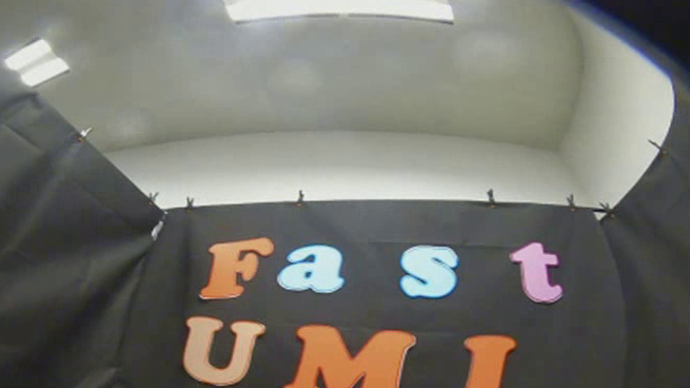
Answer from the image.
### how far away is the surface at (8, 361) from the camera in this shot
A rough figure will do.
around 48 cm

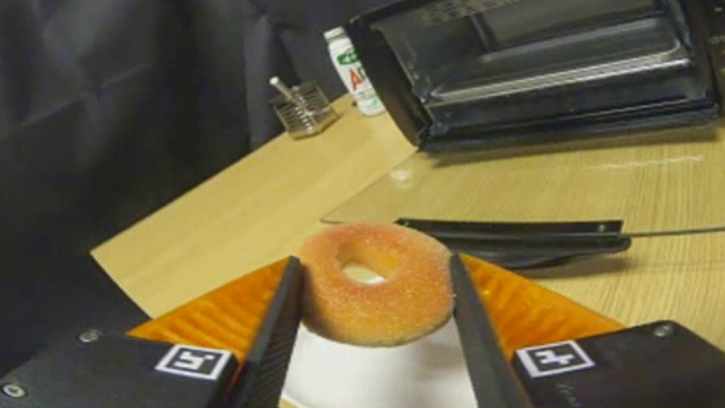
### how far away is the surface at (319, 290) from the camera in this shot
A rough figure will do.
around 14 cm

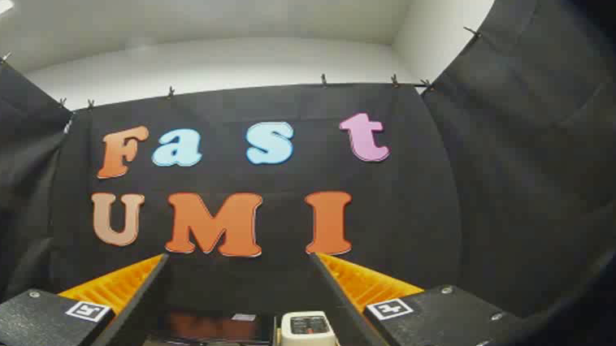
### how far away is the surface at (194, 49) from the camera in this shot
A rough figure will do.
around 202 cm

